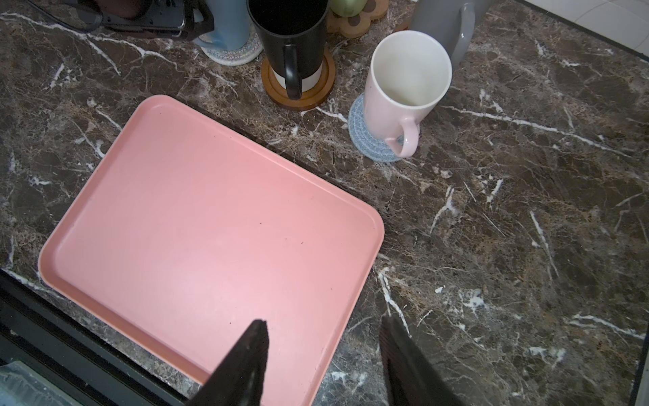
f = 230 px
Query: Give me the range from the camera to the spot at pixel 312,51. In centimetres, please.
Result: 26.0cm
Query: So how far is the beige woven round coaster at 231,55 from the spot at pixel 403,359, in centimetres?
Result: 40.4cm
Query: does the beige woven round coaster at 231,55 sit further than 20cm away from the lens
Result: Yes
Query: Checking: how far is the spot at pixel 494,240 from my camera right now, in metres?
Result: 0.306m
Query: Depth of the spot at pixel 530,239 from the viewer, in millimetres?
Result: 307mm
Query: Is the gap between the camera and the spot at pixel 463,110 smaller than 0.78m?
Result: Yes
